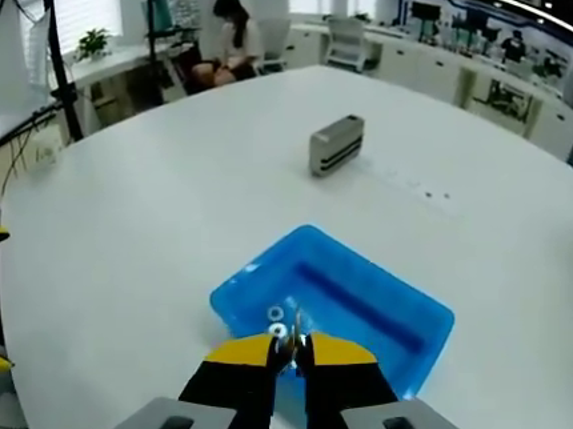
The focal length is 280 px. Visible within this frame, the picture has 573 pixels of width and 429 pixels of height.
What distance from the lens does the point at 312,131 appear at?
546 millimetres

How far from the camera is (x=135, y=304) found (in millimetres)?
251

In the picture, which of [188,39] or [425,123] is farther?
[188,39]

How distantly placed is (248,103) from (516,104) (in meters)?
4.41

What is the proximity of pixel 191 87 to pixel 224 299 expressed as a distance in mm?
2248

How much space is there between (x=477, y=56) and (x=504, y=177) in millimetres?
4784

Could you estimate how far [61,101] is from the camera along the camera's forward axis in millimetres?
580

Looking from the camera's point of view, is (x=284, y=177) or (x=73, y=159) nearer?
(x=284, y=177)

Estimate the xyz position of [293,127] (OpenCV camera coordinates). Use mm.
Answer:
(15, -177, 556)

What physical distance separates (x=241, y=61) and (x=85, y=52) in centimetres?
177.4

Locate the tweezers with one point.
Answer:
(293,333)

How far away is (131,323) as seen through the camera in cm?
23.5

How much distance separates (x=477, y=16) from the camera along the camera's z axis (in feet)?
10.21

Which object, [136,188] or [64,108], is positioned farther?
[64,108]

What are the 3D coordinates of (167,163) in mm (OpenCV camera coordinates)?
(-206, -87, 452)

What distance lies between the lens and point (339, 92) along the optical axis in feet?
2.46

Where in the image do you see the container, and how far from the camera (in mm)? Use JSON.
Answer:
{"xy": [380, 316], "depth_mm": 244}

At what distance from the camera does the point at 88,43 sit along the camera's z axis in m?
1.89

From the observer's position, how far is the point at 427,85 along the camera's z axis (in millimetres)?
2057
